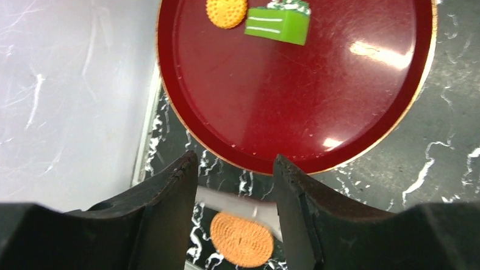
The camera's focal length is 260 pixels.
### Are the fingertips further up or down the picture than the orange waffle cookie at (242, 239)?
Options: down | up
up

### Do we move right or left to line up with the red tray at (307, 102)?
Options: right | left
right

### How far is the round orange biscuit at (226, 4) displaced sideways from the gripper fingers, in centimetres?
left 1.1 centimetres

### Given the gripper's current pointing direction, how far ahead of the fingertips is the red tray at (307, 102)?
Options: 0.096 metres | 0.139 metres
0.139 metres

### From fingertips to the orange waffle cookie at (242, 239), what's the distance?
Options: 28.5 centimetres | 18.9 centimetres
28.5 centimetres

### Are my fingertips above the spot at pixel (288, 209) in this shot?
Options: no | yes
yes

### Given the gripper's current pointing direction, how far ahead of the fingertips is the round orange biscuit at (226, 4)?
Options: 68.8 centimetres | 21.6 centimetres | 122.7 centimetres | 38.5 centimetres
21.6 centimetres

